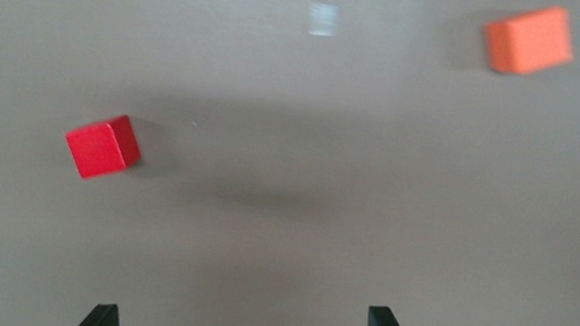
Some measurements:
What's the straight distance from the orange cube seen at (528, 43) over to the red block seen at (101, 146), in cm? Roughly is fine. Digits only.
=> 41
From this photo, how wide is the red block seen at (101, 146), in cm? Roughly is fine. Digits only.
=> 6
